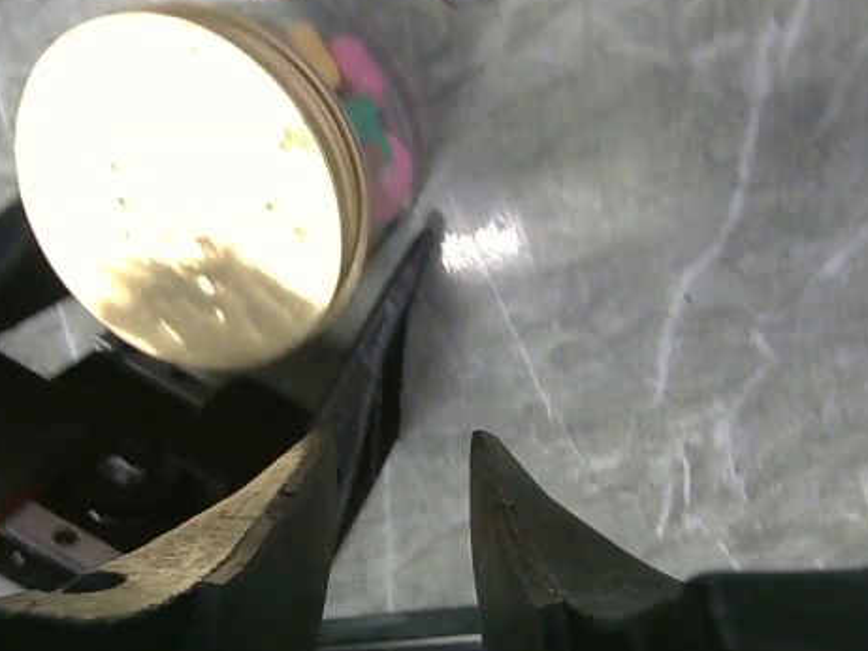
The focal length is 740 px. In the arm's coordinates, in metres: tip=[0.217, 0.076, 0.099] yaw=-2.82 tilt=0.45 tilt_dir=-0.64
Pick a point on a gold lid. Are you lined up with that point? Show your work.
Gold lid: at (189, 202)
Where the gripper would land: (492, 277)
Offset right in the image ≈ -0.057 m
Offset up in the image ≈ 0.039 m
Image right, in the arm's axes = (cos(yaw), sin(yaw)) = (cos(-2.82), sin(-2.82)) = (-0.949, -0.316)
Image up, in the arm's axes = (-sin(yaw), cos(yaw)) = (0.316, -0.949)
Move = offset right × image right + offset up × image up = -0.057 × (-0.949, -0.316) + 0.039 × (0.316, -0.949) = (0.066, -0.019) m
New position = tip + move = (0.217, 0.076) + (0.066, -0.019) = (0.283, 0.057) m
Distance to move = √(0.066² + (-0.019)²) = 0.069 m
Lined up (within 0.02 m)? 0.069 ≥ 0.02, so no
